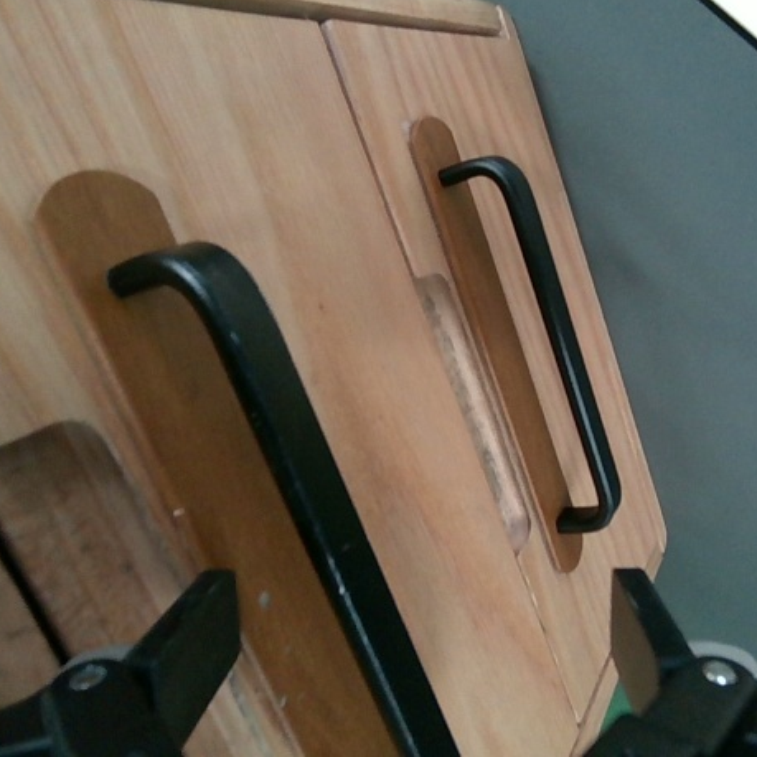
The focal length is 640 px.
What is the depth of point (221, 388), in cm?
15.6
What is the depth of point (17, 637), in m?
0.115
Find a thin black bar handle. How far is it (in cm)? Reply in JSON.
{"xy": [206, 274], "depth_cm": 12.5}
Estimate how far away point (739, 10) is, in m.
0.292
